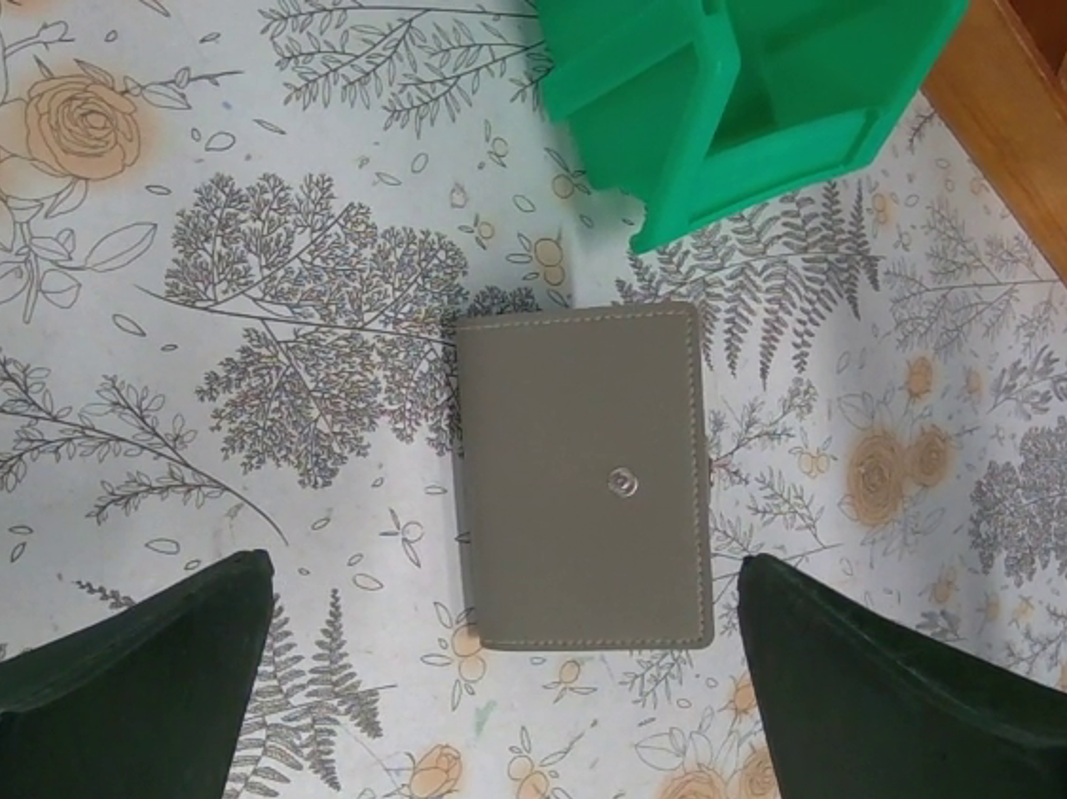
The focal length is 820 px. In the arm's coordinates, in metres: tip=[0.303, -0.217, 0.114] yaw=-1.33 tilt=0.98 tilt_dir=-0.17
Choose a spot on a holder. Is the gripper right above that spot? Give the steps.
Holder: pixel (584, 478)
Going straight down, the gripper lands at: (321, 523)
Offset right in the picture ≈ 0.069 m
Offset up in the picture ≈ 0.013 m
Picture right, in the arm's axes = (cos(yaw), sin(yaw)) = (cos(-1.33), sin(-1.33)) = (0.238, -0.971)
Picture up, in the arm's axes = (-sin(yaw), cos(yaw)) = (0.971, 0.238)
Move = offset right × picture right + offset up × picture up = 0.069 × (0.238, -0.971) + 0.013 × (0.971, 0.238) = (0.029, -0.064) m
Goal = tip + move = (0.303, -0.217) + (0.029, -0.064) = (0.332, -0.281) m
Length of the move = √(0.029² + (-0.064)²) = 0.070 m
Lined up (within 0.02 m)? 0.070 ≥ 0.02, so no
